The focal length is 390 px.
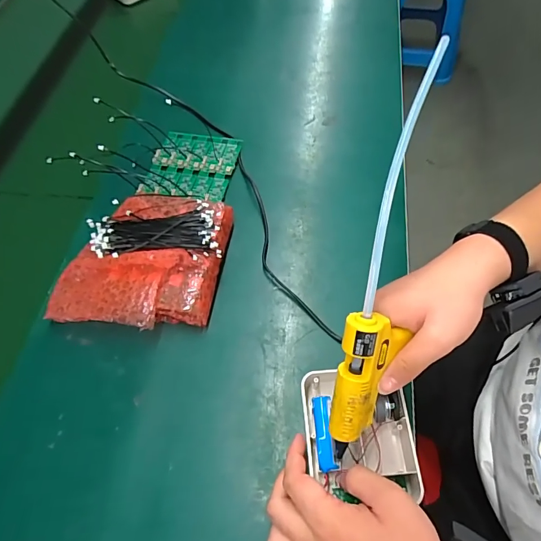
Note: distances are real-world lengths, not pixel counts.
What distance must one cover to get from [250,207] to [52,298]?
0.266 meters

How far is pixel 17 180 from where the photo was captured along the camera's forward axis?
630 mm

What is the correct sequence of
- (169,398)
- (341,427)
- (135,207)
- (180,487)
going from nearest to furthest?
(341,427) → (180,487) → (169,398) → (135,207)

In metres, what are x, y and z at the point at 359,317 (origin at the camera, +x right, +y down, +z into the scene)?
(0.071, 0.038, 0.306)

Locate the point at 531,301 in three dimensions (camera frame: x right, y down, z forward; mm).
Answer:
(234, 28, 334)

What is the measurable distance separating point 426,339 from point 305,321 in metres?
0.175

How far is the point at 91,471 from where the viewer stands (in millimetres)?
399

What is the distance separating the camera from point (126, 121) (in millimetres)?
554

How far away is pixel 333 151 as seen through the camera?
61.6cm

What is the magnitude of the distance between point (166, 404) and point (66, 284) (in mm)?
189

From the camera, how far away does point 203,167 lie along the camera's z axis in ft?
1.945

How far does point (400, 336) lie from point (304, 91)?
1.668 feet

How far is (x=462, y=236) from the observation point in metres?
0.366

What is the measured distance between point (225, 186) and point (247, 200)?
0.139ft

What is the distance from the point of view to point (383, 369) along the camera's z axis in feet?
1.078

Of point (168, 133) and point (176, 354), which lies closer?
point (176, 354)

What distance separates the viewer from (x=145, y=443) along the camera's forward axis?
16.00 inches

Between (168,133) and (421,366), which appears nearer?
(421,366)

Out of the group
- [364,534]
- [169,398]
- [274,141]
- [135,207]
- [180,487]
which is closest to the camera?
[364,534]

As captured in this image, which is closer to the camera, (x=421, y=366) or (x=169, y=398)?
(x=421, y=366)

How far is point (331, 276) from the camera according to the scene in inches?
19.76

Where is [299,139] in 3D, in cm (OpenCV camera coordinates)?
(4.7, -20.3, 62.5)

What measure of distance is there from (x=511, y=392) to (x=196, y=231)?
0.396m
